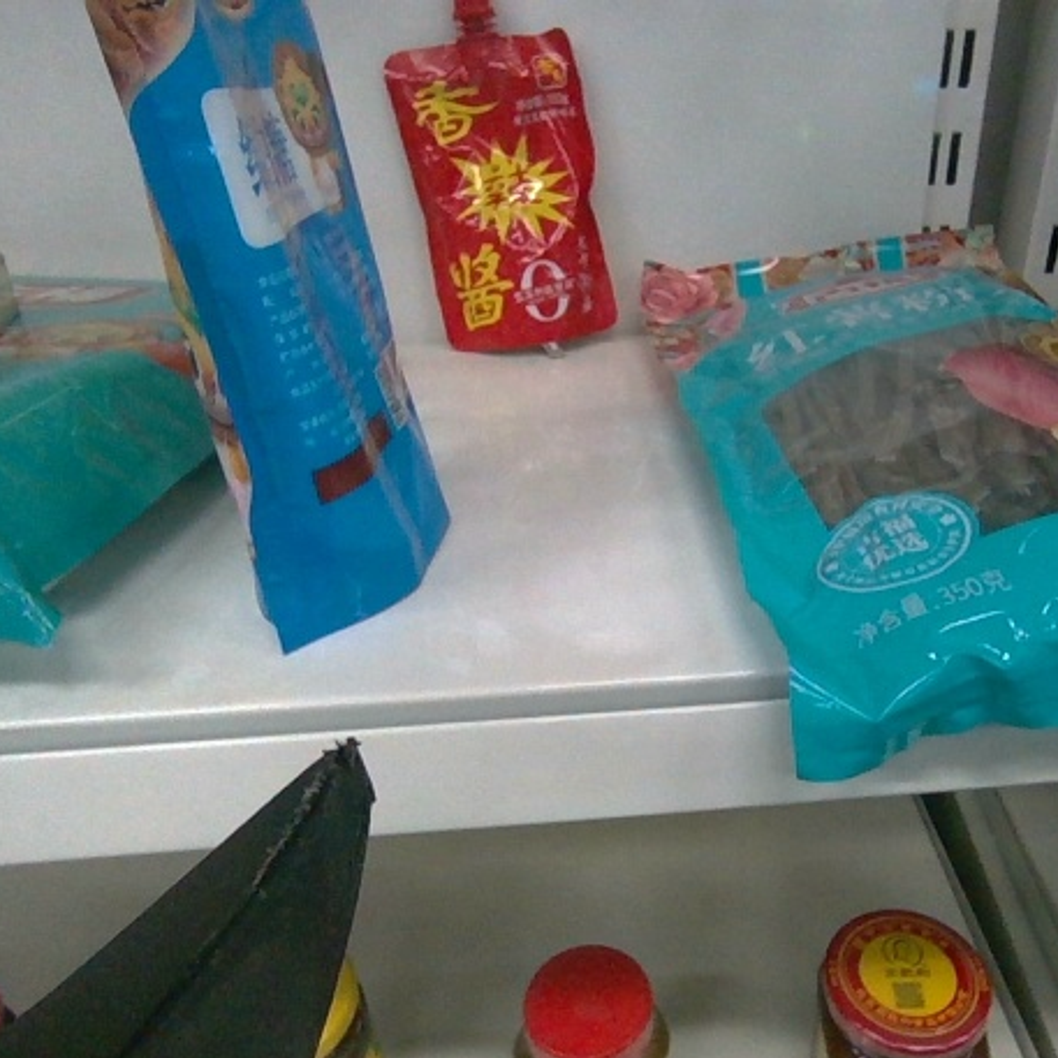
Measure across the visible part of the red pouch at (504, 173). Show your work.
True span ~ 9.4 cm
Edges: (417, 195), (594, 151)
Span in the image = sqrt((594 - 417)**2 + (195 - 151)**2) = 182 px
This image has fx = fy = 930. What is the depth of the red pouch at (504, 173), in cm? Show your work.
Depth = focal length * true span / span in the image = 930 * 9.4 / 182 = 48.0 cm
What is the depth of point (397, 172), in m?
0.48
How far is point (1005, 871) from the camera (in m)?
0.58
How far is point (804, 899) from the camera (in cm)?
55.9
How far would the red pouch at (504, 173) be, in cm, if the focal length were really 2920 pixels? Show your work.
Depth = focal length * true span / span in the image = 2920 * 9.4 / 182 = 150.8 cm
